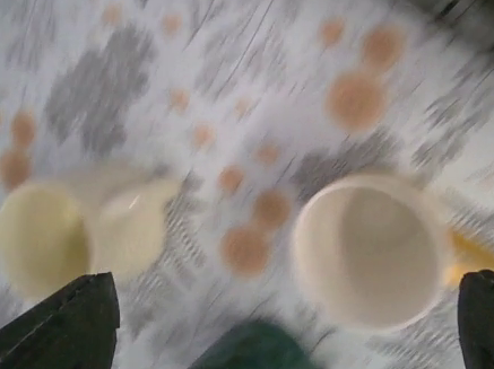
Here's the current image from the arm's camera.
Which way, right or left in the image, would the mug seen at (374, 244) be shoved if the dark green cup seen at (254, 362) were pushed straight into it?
Right
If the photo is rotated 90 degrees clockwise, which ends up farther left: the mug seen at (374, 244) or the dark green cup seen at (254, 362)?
The dark green cup
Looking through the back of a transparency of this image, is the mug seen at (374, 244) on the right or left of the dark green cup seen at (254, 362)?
Left
